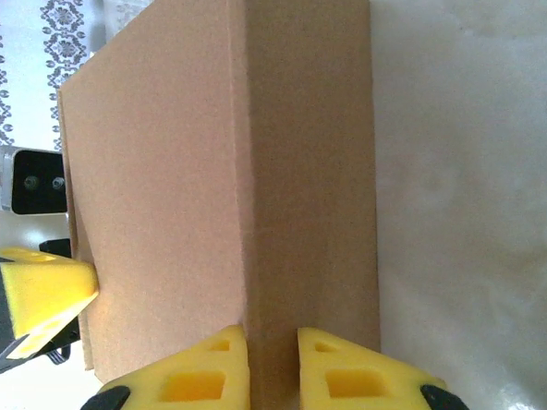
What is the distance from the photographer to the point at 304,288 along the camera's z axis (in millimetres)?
91

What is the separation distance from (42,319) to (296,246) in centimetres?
13.6

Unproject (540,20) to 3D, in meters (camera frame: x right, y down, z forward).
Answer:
(0.053, -0.036, 0.072)

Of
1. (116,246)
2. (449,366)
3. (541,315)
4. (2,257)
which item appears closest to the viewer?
(541,315)

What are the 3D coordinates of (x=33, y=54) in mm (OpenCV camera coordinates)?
(-442, -277, 666)

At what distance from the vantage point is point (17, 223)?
23.3 cm

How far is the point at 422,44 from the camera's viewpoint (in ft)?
0.31

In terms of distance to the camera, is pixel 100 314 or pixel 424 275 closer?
pixel 424 275

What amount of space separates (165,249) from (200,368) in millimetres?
52

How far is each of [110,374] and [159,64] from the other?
148 millimetres

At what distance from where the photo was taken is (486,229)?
0.277ft

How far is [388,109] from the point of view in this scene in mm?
107

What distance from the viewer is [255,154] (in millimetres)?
81

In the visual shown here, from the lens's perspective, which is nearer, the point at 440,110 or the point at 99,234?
the point at 440,110

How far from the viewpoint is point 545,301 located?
75 millimetres

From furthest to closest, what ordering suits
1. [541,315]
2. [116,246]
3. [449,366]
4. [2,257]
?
[2,257]
[116,246]
[449,366]
[541,315]

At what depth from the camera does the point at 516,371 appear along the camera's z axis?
8.0 centimetres

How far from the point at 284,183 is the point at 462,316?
57 mm

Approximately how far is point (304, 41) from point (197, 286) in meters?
0.07

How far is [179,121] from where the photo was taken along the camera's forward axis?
0.10 m

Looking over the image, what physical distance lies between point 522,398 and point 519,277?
0.03 meters

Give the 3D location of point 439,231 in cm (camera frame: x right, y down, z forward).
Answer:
(4.4, 0.7, 9.5)
